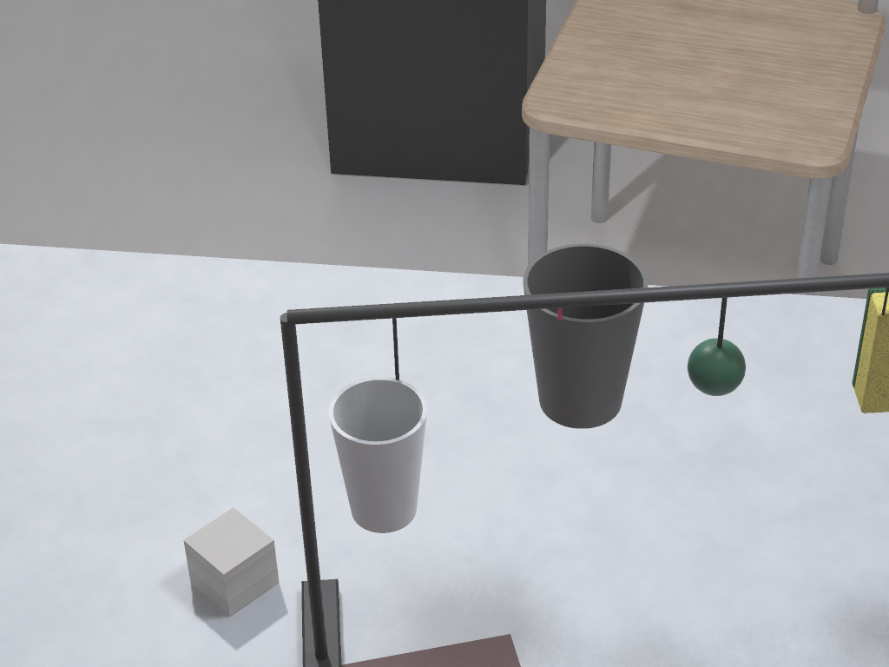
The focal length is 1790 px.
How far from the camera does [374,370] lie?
1.673m

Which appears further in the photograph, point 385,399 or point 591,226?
point 591,226

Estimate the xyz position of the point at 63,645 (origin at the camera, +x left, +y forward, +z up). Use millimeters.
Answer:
(304, 1430, -250)

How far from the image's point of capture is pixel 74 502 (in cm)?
155.1

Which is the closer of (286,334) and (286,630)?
(286,334)

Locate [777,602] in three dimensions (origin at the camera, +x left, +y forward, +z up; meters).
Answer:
(-0.270, 1.450, -0.218)

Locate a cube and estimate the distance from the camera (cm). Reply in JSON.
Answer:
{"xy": [232, 561], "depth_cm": 142.6}

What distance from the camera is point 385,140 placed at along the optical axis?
3.016 m

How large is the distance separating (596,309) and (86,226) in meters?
1.853

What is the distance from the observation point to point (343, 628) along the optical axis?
143.8cm

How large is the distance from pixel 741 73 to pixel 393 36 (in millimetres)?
662

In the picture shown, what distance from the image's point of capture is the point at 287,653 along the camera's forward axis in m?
1.420

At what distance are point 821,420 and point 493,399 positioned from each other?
296 mm

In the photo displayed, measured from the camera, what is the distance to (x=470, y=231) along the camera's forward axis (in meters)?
2.950

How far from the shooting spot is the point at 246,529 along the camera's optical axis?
57.16 inches

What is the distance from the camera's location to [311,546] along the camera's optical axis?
1311 millimetres

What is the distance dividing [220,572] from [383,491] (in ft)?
0.877

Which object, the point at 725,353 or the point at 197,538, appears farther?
the point at 197,538
